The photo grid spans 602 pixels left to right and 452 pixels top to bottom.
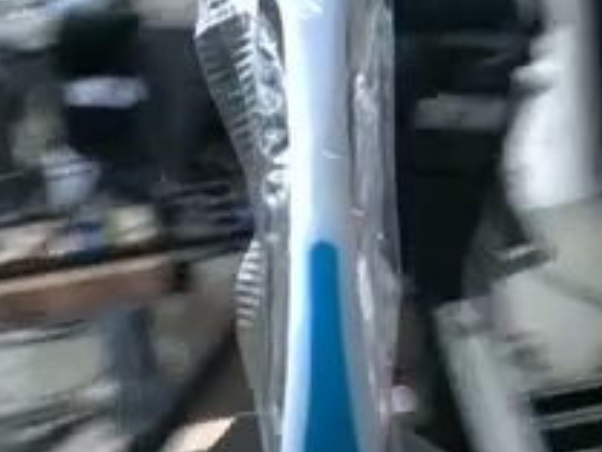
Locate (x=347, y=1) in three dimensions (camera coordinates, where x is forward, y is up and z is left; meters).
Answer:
(0.093, 0.021, -0.004)

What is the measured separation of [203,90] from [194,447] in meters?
0.347

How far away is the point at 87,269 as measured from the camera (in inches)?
63.99

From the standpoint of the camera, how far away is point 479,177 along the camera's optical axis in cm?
38.5

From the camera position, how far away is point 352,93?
90mm

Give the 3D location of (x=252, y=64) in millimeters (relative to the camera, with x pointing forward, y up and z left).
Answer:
(95, 16, 5)

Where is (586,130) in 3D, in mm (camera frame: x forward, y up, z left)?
(5786, 556, -1694)

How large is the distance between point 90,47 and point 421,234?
0.819 ft

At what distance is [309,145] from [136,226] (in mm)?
1725

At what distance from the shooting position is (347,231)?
0.085 meters

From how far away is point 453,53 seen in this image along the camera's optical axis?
0.405 m

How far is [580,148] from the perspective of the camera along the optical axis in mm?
5853

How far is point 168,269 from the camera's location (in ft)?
5.209

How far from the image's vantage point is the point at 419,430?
594mm

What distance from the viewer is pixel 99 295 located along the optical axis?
1.577 meters
